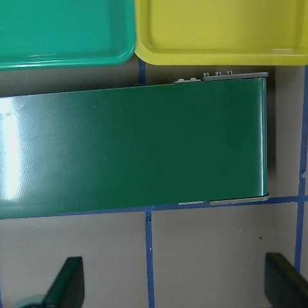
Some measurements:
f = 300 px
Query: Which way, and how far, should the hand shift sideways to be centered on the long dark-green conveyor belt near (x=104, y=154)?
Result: 0.070m to the left
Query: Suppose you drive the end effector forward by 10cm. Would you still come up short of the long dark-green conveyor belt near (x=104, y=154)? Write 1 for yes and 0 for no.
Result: 1
